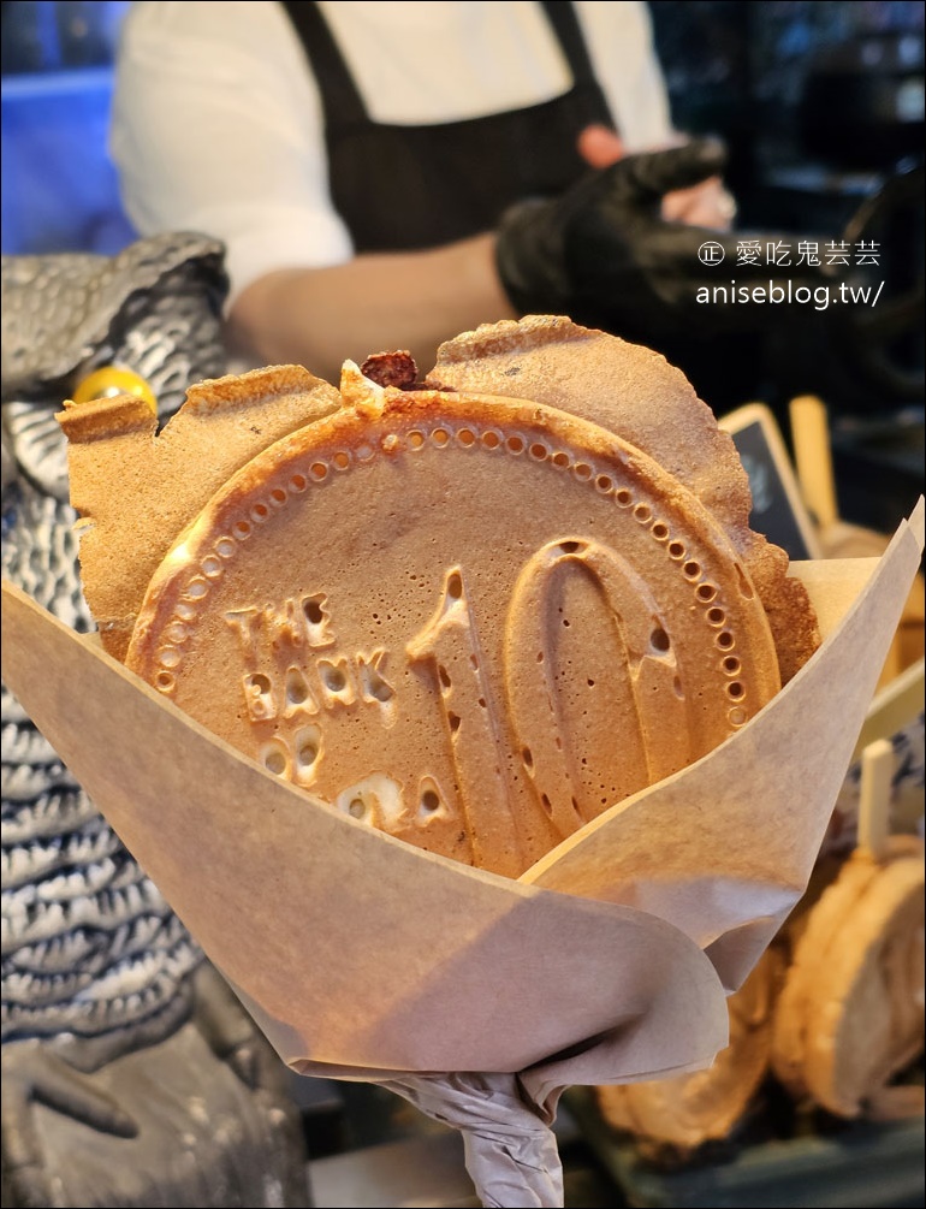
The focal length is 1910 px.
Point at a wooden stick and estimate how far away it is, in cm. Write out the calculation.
Position in the image: (876, 798)
Edges: (873, 860), (879, 739)
Size in pixels = sqrt((879 - 873)^2 + (860 - 739)^2) = 121 px
Real size ≈ 4.1 cm
Depth = focal length * real size / size in pixels = 1910 * 4.1 / 121 = 64.7 cm
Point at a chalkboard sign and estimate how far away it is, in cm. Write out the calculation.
Position in the image: (771, 481)
Edges: (743, 407), (801, 558)
Size in pixels = sqrt((801 - 743)^2 + (558 - 407)^2) = 162 px
Real size ≈ 5.1 cm
Depth = focal length * real size / size in pixels = 1910 * 5.1 / 162 = 60.1 cm
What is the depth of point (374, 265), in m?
0.687
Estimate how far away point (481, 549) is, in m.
0.437
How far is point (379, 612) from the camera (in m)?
0.437
